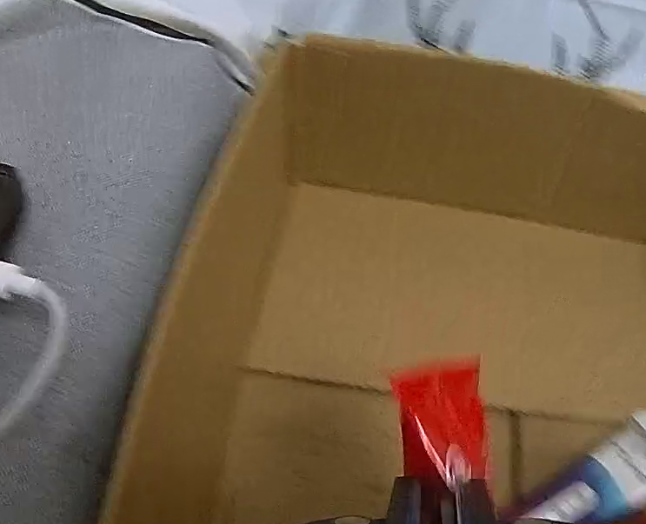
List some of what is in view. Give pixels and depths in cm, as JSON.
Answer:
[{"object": "red snack packet", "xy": [447, 425], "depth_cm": 15.1}]

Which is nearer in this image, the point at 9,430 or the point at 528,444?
the point at 9,430

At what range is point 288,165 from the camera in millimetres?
360

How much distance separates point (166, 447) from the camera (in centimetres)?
20.7

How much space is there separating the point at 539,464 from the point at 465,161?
0.17 metres

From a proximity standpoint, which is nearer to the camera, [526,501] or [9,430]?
[9,430]

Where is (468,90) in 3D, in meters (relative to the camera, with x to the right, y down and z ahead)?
(0.073, -0.091, 0.326)

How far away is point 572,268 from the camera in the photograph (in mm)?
358

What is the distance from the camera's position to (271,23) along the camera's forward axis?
0.34m

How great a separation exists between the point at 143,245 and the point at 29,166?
0.05 m

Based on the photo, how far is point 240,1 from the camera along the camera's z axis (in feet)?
1.07

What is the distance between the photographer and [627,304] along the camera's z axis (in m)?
0.34

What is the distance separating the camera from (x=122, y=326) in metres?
0.20

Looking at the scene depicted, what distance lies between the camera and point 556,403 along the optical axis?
0.30 meters

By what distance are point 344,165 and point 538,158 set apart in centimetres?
11.1

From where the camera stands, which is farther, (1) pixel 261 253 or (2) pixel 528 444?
(1) pixel 261 253

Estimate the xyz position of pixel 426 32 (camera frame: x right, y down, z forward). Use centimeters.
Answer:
(7.0, -17.0, 45.3)

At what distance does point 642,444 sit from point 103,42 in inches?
12.38
